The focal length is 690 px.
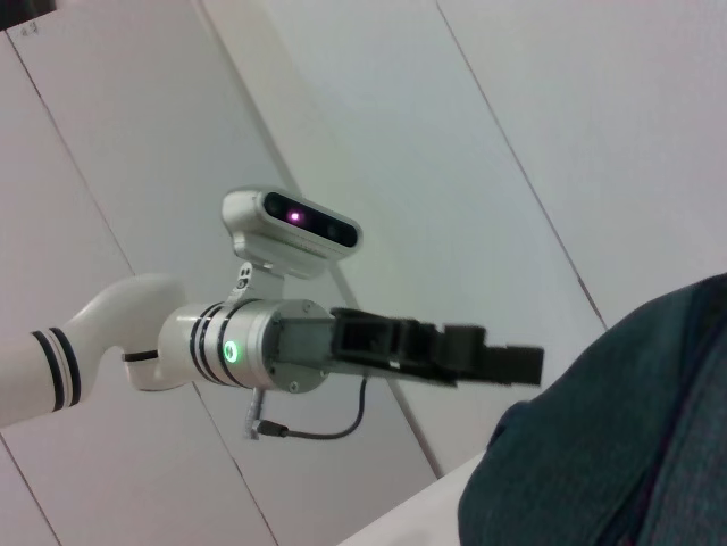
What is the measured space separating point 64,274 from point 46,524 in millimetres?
450

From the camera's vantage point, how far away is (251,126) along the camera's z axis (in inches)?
50.57

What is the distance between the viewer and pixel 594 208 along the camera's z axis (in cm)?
58.8

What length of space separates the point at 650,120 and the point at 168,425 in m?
1.034

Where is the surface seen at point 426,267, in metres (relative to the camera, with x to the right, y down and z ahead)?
(0.075, -0.010, 0.928)

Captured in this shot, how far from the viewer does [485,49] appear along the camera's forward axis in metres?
0.615

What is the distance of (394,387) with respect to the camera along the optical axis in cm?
132.1

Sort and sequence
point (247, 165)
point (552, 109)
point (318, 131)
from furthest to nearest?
point (247, 165) > point (318, 131) > point (552, 109)

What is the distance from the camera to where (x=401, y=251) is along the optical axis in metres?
0.973

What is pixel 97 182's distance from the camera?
1248mm

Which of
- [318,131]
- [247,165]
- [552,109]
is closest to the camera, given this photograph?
[552,109]

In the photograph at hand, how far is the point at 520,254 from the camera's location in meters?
0.715

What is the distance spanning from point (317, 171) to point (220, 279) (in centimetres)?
30.5

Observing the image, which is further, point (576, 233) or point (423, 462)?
point (423, 462)

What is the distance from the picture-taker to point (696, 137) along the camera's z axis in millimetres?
465

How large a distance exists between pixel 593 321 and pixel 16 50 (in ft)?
3.639

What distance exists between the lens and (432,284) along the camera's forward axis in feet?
3.080

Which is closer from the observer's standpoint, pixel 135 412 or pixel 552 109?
pixel 552 109

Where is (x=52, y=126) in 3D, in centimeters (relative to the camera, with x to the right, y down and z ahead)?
(-56.7, -26.5, 123.8)

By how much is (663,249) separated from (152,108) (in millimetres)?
997

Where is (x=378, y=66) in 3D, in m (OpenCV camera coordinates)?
(0.009, -0.240, 0.791)

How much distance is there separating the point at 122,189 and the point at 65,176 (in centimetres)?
9.9

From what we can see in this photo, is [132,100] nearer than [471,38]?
No
